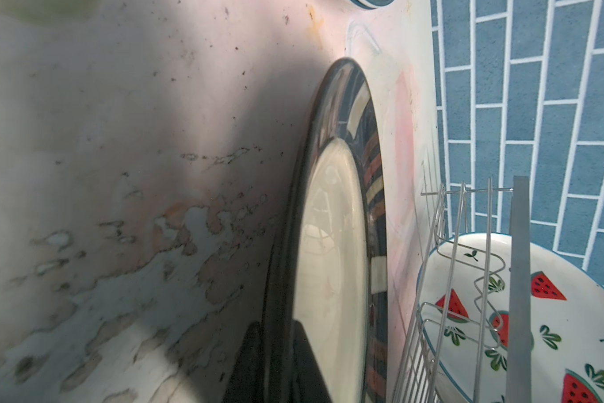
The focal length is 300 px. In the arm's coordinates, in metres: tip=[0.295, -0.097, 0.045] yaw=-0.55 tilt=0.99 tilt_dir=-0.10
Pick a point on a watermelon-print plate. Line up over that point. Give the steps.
Watermelon-print plate: pixel (576, 331)
Where the gripper would land: (197, 299)
Gap right in the picture ≈ 0.352 m
Gap up in the picture ≈ -0.135 m
Picture right, in the arm's axes = (cos(yaw), sin(yaw)) = (cos(-0.55), sin(-0.55)) = (0.853, -0.523)
Picture up, in the arm's axes = (-sin(yaw), cos(yaw)) = (0.523, 0.853)
Move = gap right × picture right + gap up × picture up = 0.352 × (0.853, -0.523) + (-0.135) × (0.523, 0.853) = (0.230, -0.299) m
New position = tip + move = (0.295, -0.097) + (0.230, -0.299) = (0.525, -0.396) m
Distance to move = √(0.230² + (-0.299)²) = 0.377 m
Already lined up (within 0.02 m)? 0.377 ≥ 0.02, so no
